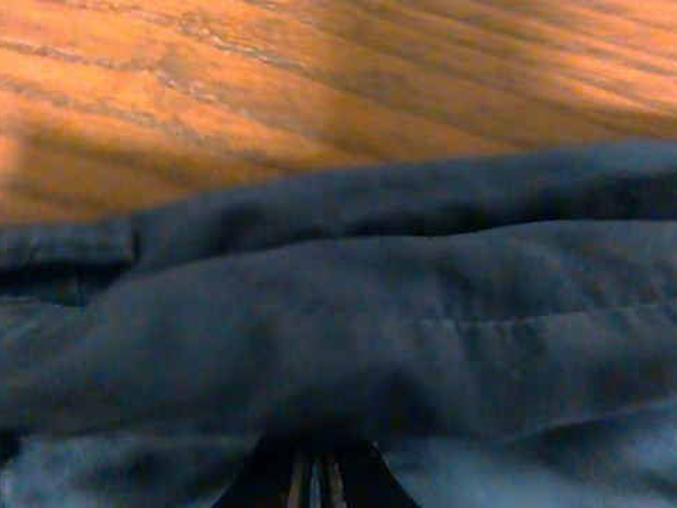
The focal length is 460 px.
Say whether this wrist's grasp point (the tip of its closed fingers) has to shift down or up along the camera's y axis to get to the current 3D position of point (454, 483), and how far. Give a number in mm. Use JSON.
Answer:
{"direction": "down", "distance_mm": 20}

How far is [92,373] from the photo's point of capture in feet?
0.300

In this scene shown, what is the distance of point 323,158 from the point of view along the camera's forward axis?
0.107 meters

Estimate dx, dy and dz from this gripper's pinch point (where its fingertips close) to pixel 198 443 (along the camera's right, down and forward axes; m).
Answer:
(-0.025, 0.008, 0.004)

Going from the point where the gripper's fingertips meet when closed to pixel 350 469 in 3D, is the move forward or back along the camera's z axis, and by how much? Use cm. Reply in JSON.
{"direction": "back", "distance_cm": 3.1}

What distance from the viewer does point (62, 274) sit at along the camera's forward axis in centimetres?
9.6

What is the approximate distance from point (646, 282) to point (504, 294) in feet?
0.108

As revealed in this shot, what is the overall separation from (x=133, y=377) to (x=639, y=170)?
121mm

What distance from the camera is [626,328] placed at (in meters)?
0.106

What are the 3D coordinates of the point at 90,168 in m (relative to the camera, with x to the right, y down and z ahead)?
(-0.056, -0.019, 0.101)

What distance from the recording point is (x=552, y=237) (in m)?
0.103

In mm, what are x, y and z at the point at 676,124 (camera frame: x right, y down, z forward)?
(82, -31, 115)

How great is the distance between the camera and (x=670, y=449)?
0.372ft

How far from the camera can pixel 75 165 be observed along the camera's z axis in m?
0.101

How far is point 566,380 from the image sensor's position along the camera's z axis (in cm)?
10.6

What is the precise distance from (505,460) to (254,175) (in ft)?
0.293

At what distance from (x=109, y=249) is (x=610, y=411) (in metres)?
0.119

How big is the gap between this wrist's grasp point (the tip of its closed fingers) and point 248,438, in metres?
0.015

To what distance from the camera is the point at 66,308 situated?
96 mm

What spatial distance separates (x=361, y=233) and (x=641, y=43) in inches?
3.23

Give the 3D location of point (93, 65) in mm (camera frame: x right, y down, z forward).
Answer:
(-55, -42, 100)

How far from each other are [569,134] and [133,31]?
104 millimetres
